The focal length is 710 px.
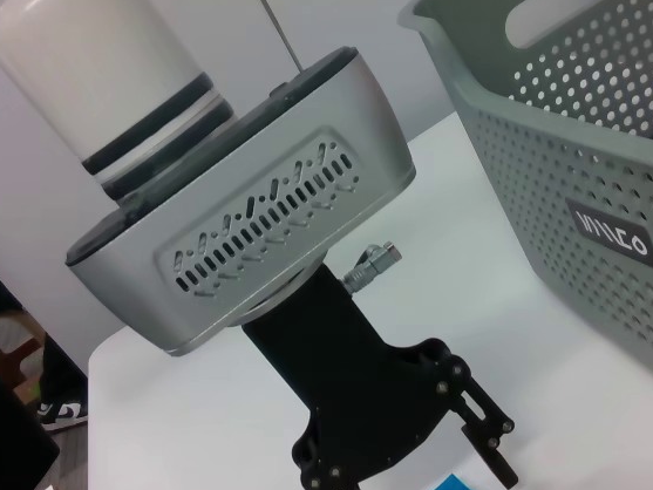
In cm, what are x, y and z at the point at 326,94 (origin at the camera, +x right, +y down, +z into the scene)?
(0.0, -4.6, 22.0)

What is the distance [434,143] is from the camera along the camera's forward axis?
0.728 metres

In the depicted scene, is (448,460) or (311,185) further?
(448,460)

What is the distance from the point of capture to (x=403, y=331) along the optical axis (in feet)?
1.627

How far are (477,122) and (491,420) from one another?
0.531 ft

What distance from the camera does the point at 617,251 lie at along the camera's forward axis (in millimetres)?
314

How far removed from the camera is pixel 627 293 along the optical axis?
0.332m

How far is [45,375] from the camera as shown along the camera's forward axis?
87.58 inches

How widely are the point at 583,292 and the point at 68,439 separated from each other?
2.017 metres

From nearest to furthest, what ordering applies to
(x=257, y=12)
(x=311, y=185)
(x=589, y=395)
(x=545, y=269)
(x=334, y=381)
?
(x=311, y=185) → (x=334, y=381) → (x=589, y=395) → (x=545, y=269) → (x=257, y=12)

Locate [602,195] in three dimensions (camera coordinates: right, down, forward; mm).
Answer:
(115, -21, 294)

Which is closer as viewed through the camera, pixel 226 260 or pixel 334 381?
pixel 226 260

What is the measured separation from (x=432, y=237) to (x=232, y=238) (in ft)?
1.216

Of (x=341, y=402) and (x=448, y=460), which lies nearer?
(x=341, y=402)

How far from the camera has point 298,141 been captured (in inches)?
8.78

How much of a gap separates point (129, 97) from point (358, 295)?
35.6cm

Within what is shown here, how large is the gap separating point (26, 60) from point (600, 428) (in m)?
0.301

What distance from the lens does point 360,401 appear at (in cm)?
28.3

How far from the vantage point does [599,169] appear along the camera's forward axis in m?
0.283

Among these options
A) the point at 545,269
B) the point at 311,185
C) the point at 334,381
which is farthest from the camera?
the point at 545,269

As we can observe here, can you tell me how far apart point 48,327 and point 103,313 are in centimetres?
5.9

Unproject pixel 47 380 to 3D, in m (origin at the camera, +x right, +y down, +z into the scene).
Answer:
(-0.858, 0.418, 2.229)

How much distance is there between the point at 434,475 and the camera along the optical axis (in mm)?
380
